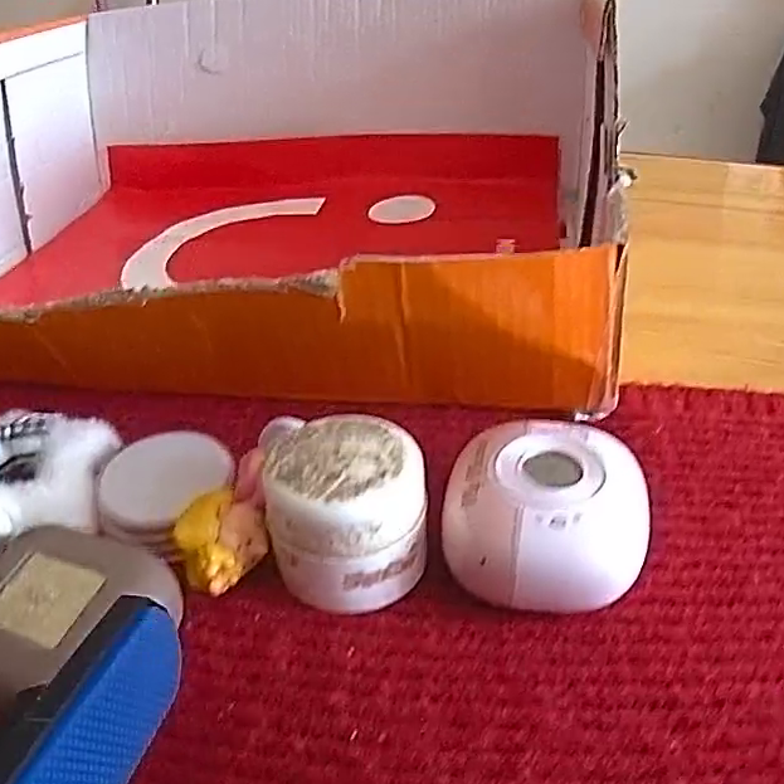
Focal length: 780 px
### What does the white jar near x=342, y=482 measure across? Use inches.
about 1.3 in

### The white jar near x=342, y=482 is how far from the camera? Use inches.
about 6.1 in

